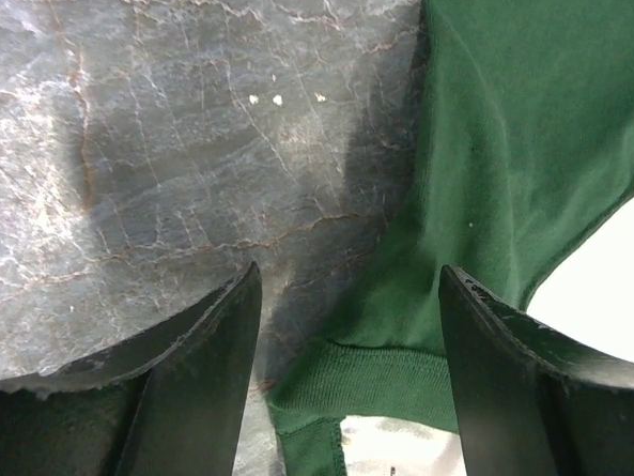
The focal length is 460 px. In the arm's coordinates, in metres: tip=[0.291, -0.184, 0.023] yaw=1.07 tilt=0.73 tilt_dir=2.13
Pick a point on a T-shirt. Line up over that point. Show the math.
T-shirt: at (559, 91)
Going straight down, the gripper lands at: (349, 278)
Offset right in the image ≈ 0.090 m
Offset up in the image ≈ 0.058 m
Image right, in the arm's axes = (cos(yaw), sin(yaw)) = (cos(1.07), sin(1.07)) = (0.480, 0.877)
Image up, in the arm's axes = (-sin(yaw), cos(yaw)) = (-0.877, 0.480)
Move = offset right × image right + offset up × image up = 0.090 × (0.480, 0.877) + 0.058 × (-0.877, 0.480) = (-0.008, 0.107) m
Goal = tip + move = (0.291, -0.184) + (-0.008, 0.107) = (0.283, -0.077) m
Distance to move = √((-0.008)² + 0.107²) = 0.107 m
Lined up already (within 0.02 m)? 0.107 ≥ 0.02, so no
